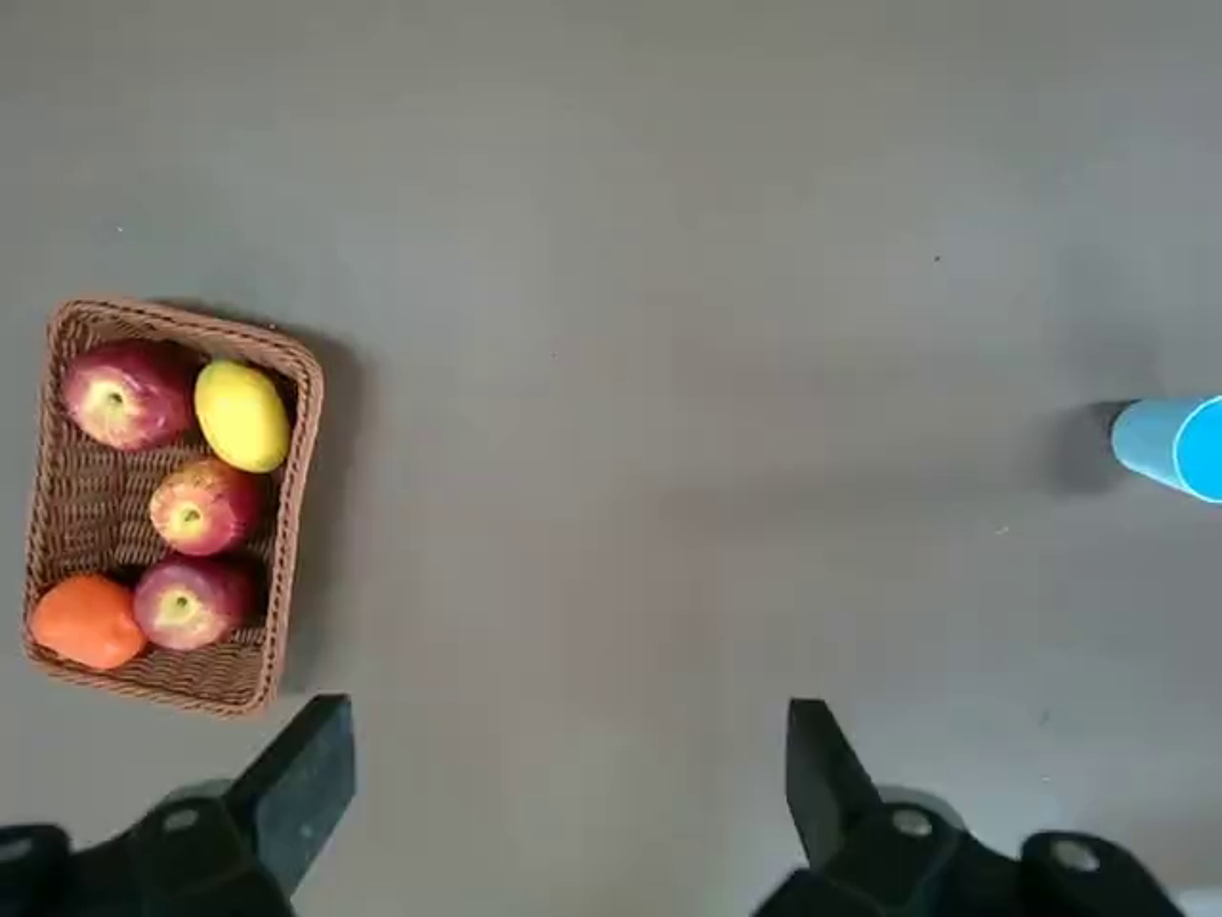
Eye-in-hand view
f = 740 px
Q1. What depth would a depth sensor at the camera report for the light-blue cup near <1165, 438> in millimeters? Roughly is fine. Leave out the unit.
A1. 517

Q2. Give the true size of the fruit basket near <90, 524> along its longest axis. I need it in millimeters. Roughly is fine. Leave out the unit.
A2. 298

Q3. how wide the fruit basket near <90, 524> is in millimeters? Roughly is fine. Leave out the unit.
A3. 194

